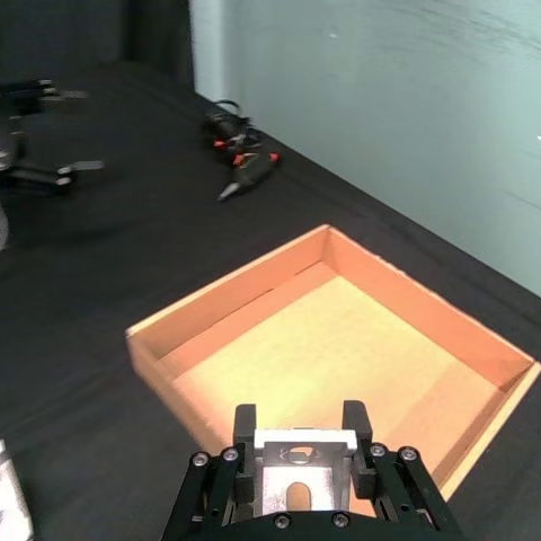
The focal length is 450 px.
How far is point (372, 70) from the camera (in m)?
0.759
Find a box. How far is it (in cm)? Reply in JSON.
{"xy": [318, 326], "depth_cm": 36.0}
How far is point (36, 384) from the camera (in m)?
0.296
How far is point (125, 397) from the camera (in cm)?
29.6
